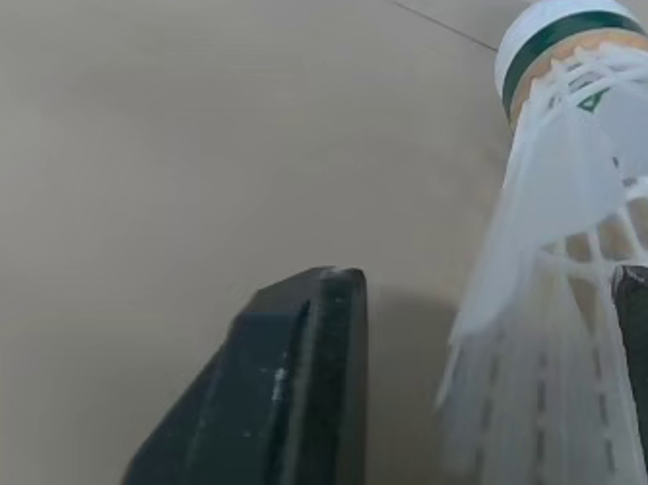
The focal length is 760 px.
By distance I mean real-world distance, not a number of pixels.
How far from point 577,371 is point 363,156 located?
4.8 cm

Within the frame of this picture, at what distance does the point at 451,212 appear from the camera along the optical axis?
0.12 meters

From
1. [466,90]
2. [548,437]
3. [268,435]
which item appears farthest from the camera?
[466,90]

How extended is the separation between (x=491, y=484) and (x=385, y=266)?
3.5 centimetres

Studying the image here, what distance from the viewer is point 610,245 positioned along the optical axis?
11.1cm

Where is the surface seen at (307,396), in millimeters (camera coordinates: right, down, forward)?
(-1, 13, 66)

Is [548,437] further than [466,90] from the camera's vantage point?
No

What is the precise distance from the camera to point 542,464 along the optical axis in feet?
0.31

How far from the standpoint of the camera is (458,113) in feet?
0.42

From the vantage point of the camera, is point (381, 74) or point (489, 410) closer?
point (489, 410)

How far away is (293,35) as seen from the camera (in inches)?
5.34

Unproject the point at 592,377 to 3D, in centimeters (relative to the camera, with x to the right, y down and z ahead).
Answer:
(3.5, 1.8, 9.7)

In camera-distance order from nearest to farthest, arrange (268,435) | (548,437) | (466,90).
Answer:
(268,435) → (548,437) → (466,90)

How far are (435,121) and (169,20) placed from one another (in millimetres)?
50

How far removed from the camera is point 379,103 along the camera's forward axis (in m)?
0.13

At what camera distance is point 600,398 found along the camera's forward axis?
0.10 m

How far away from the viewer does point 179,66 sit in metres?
0.14

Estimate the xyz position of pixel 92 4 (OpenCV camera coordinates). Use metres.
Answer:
(-0.040, -0.042, 0.138)

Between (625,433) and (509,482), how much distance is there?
16mm

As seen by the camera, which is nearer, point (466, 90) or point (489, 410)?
point (489, 410)

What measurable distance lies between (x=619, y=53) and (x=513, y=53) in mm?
16

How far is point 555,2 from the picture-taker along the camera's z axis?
11.7 cm
